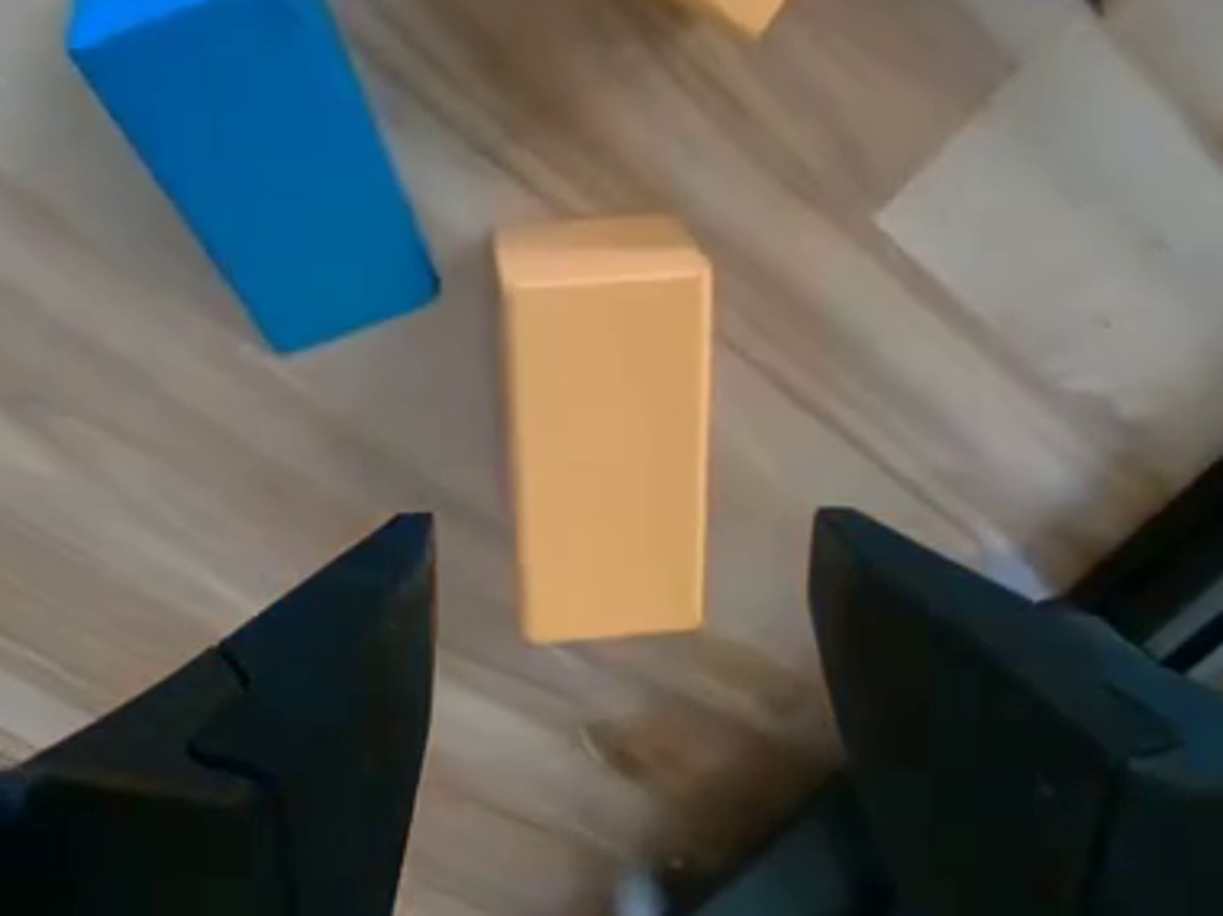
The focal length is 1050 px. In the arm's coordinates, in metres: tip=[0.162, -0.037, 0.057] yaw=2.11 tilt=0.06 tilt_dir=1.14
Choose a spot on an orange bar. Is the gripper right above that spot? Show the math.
Orange bar: at (601, 424)
Spot straight below the gripper: (596, 390)
Gap right in the image: about 0.001 m
Gap up in the image: about -0.005 m
Image right, in the arm's axes = (cos(yaw), sin(yaw)) = (cos(2.11), sin(2.11)) = (-0.513, 0.858)
Image up, in the arm's axes = (-sin(yaw), cos(yaw)) = (-0.858, -0.513)
Move = gap right * image right + gap up * image up = 0.001 * (-0.513, 0.858) + (-0.005) * (-0.858, -0.513) = (0.004, 0.003) m
Goal = tip + move = (0.162, -0.037) + (0.004, 0.003) = (0.166, -0.034) m
Length of the move = sqrt(0.004^2 + 0.003^2) = 0.005 m
Lined up (within 0.02 m)? 0.005 < 0.02, so yes
